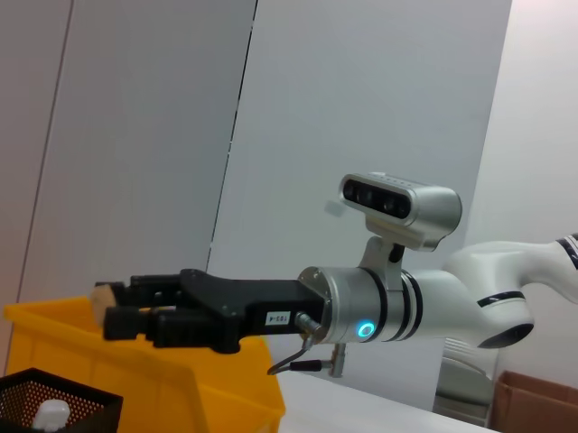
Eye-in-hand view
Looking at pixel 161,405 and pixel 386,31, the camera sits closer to pixel 161,405.
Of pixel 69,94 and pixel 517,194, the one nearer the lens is pixel 69,94.
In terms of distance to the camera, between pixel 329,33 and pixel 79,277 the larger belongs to pixel 329,33.
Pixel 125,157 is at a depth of 68.1cm.
